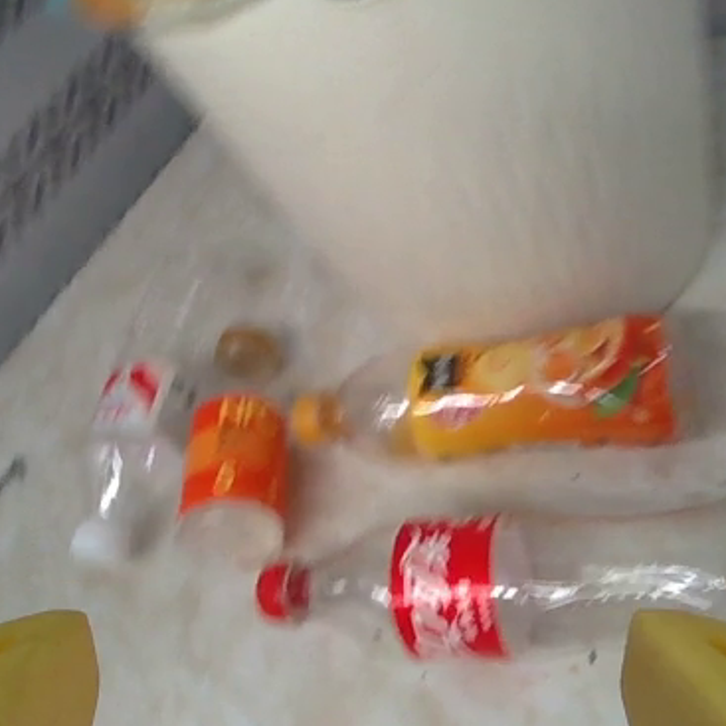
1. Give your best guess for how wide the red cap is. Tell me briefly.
0.025 metres wide.
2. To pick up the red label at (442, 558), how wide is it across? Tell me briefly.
Somewhere near 0.044 metres.
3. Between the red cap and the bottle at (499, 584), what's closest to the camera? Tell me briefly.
Should be the bottle.
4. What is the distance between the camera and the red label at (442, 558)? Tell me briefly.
Around 0.327 metres.
